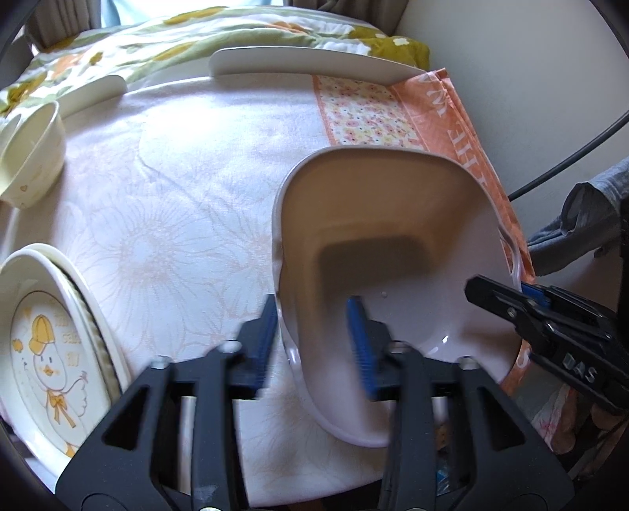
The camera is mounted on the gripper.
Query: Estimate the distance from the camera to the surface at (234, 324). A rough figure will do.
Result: roughly 14 cm
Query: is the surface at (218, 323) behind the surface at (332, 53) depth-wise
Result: no
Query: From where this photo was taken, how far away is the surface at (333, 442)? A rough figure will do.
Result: roughly 12 cm
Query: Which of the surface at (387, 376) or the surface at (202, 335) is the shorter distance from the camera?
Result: the surface at (387, 376)
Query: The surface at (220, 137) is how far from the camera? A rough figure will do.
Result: roughly 19 cm
